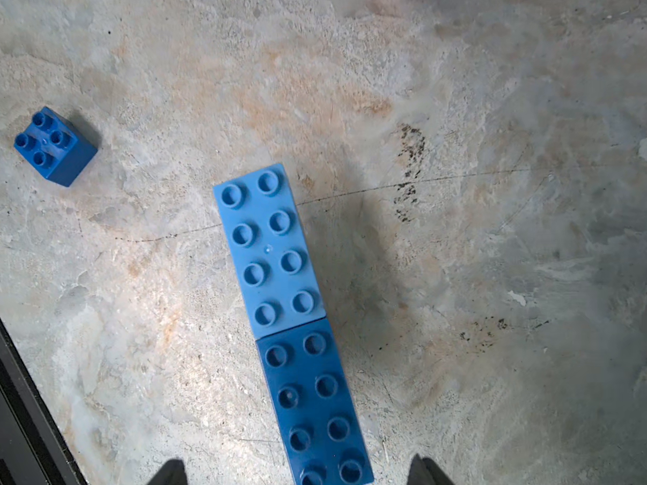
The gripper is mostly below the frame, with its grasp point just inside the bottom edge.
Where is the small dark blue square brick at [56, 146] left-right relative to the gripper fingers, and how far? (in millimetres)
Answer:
My estimate is 143 millimeters to the left.
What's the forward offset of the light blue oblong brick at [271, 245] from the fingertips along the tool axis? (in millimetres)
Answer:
Around 76 millimeters to go.
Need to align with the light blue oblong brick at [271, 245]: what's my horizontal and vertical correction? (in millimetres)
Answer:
8 millimeters to the left and 31 millimeters up.
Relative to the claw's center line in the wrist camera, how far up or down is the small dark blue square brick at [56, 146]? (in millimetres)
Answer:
Moving 54 millimeters up aligns it.
